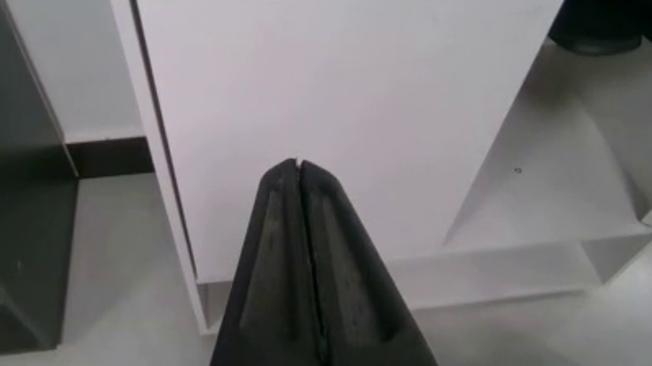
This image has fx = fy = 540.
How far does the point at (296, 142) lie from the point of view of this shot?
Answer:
340mm
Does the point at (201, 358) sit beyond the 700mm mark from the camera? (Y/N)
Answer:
N
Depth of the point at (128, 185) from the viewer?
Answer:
654mm
